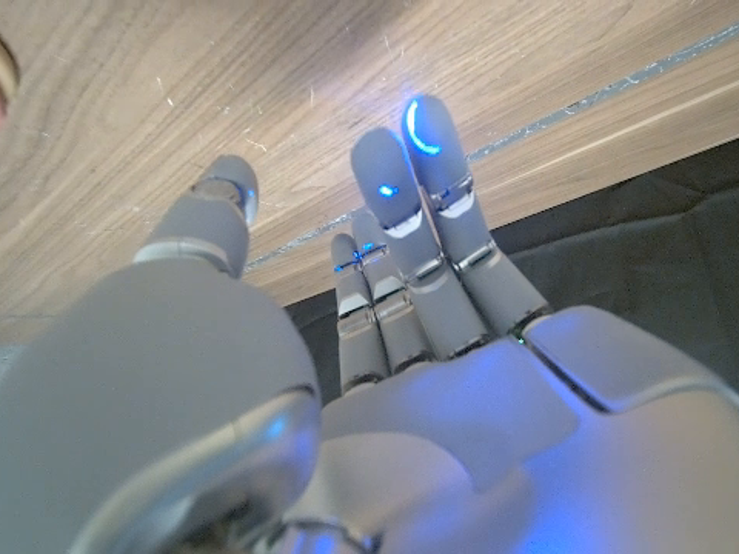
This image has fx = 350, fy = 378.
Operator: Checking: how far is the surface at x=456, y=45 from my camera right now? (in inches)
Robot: 9.4 in
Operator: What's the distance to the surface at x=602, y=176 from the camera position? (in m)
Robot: 0.470 m
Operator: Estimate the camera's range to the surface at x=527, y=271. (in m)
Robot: 0.562 m
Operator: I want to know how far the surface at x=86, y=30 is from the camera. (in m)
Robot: 0.204 m
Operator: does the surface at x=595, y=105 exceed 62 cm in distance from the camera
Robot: no
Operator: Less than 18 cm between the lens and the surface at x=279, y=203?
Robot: no
